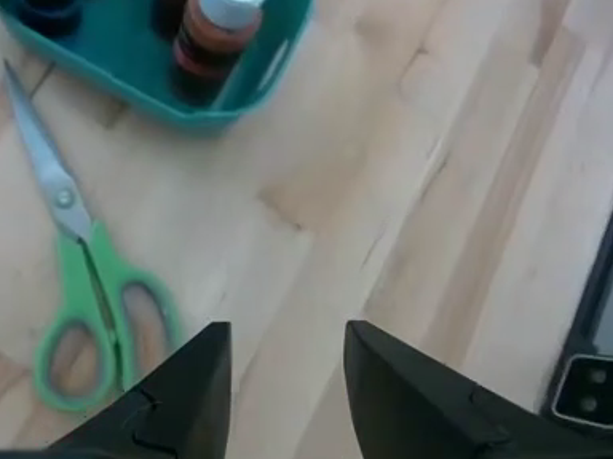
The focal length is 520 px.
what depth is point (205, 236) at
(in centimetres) 28.6 cm
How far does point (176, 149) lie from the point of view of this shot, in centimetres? 28.8 cm
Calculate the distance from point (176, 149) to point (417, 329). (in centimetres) 18.1 cm
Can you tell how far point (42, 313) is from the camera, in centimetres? 24.7 cm
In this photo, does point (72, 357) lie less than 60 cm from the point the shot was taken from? Yep
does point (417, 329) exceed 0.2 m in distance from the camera Yep
